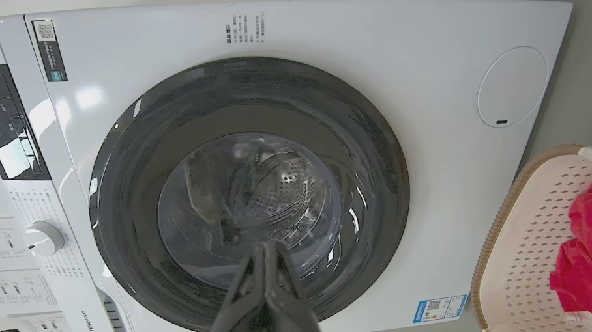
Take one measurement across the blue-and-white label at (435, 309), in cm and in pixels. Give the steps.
Real span ≈ 10.4 cm
Edge pixels: (416, 312), (463, 305)
Apparent span = √((463 - 416)² + (312 - 305)²) = 48 px
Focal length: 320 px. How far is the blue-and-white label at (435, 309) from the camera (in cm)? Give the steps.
Distance = focal length × real span / apparent span = 320 × 10.4 / 48 = 69.3 cm
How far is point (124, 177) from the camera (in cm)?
45.2
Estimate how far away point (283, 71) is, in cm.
39.2
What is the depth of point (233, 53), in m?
0.397
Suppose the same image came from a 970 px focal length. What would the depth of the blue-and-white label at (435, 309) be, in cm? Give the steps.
Distance = focal length × real span / apparent span = 970 × 10.4 / 48 = 210.2 cm
